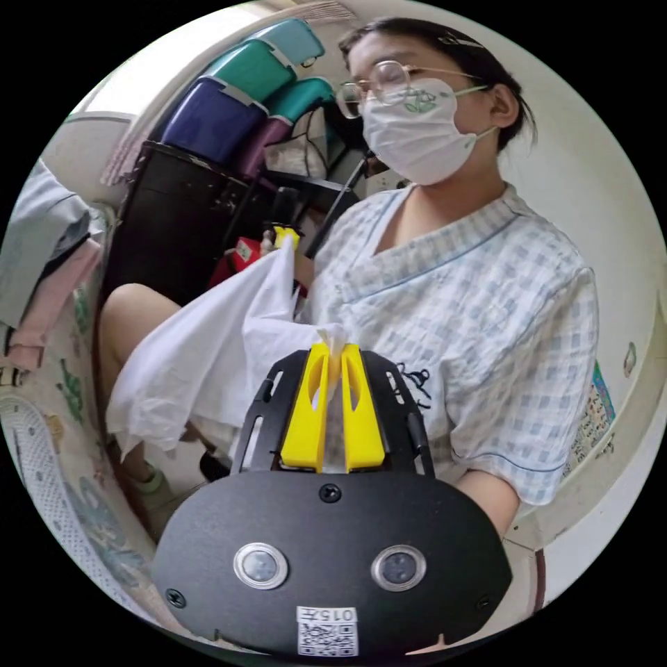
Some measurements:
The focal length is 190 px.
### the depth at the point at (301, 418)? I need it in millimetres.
about 74mm

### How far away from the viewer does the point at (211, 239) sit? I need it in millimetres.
about 790mm

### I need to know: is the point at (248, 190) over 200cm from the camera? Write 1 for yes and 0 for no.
0

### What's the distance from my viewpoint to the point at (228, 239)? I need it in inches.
about 32.2in

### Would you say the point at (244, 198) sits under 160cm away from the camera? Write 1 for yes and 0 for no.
1

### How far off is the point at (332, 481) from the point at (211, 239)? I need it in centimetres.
about 111.4cm

